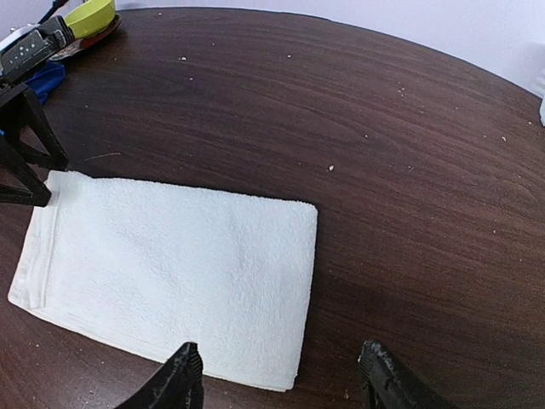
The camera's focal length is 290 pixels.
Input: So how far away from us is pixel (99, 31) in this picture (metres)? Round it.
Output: 0.39 metres, roughly.
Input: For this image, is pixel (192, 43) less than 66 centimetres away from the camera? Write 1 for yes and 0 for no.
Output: 1
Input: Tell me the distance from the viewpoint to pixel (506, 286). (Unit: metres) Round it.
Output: Close to 0.18 metres.
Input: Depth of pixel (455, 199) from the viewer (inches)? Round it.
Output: Maybe 9 inches.
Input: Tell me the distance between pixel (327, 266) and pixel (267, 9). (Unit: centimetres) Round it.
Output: Looks like 42 centimetres.
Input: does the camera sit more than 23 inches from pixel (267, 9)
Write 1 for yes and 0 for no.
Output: 0
